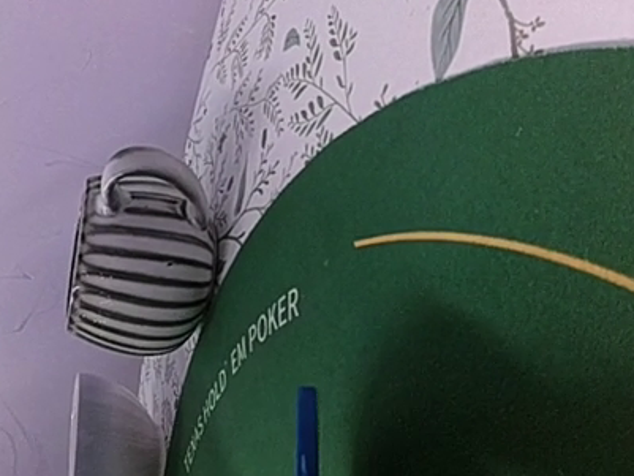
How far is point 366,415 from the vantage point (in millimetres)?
131

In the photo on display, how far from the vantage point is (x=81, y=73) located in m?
0.452

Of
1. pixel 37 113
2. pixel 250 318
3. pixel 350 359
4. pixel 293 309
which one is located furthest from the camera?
pixel 37 113

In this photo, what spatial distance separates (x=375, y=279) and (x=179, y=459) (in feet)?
0.736

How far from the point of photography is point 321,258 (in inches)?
6.62

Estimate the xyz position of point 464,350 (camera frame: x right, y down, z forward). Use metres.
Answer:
(0.029, 0.022, 0.103)

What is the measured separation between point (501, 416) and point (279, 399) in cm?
10.4

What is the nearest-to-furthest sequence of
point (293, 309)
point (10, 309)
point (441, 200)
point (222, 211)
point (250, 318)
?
point (441, 200) < point (293, 309) < point (250, 318) < point (222, 211) < point (10, 309)

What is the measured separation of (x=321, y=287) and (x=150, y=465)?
0.776 feet

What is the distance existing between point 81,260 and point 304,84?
5.23 inches

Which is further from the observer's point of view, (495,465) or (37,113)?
(37,113)

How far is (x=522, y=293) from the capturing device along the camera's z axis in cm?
9.2

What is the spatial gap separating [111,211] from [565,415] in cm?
22.3

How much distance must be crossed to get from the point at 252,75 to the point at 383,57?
148 millimetres

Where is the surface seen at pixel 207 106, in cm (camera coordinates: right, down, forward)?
(-8.1, -9.8, 38.7)

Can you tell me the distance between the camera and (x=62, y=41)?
437 millimetres

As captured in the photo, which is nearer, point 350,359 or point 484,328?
point 484,328

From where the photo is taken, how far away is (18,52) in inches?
16.71

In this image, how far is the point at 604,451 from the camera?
6.9cm

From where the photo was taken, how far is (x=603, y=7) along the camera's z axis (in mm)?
83

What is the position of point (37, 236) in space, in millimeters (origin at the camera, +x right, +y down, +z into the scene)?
(-272, -2, 477)

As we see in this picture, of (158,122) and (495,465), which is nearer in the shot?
(495,465)

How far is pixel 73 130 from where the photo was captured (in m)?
0.464
